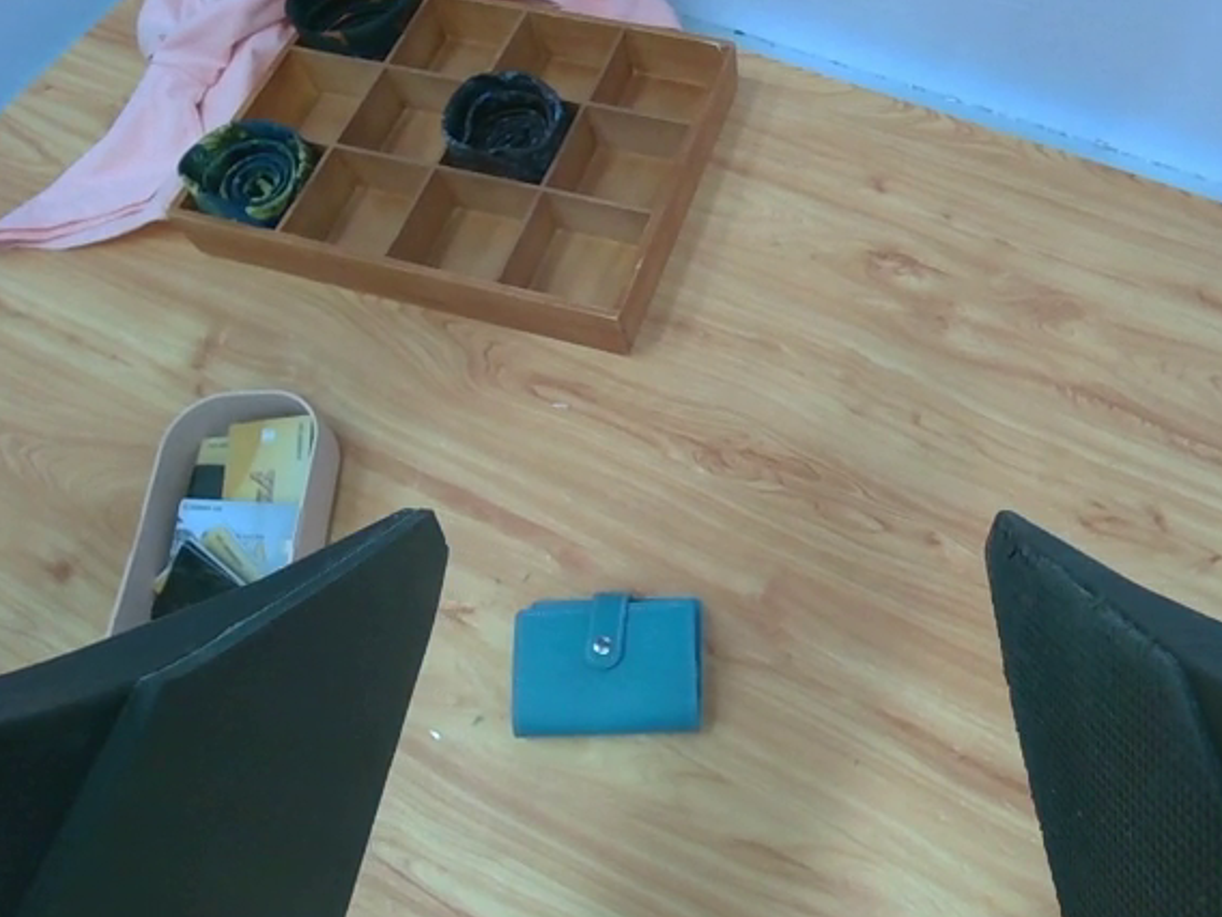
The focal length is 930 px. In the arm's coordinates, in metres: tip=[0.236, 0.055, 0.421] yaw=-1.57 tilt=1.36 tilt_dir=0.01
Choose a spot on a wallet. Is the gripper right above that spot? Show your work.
Wallet: pixel (607, 646)
Where the gripper would land: (752, 797)
Error right in the image ≈ -0.082 m
Error up in the image ≈ 0.076 m
Image right, in the arm's axes = (cos(yaw), sin(yaw)) = (cos(-1.57), sin(-1.57)) = (0.001, -1.000)
Image up, in the arm's axes = (-sin(yaw), cos(yaw)) = (1.000, 0.001)
Move = error right × image right + error up × image up = -0.082 × (0.001, -1.000) + 0.076 × (1.000, 0.001) = (0.076, 0.082) m
Target = tip + move = (0.236, 0.055) + (0.076, 0.082) = (0.312, 0.137) m
Distance to move = √(0.076² + 0.082²) = 0.112 m
Lined up (within 0.02 m)? 0.112 ≥ 0.02, so no
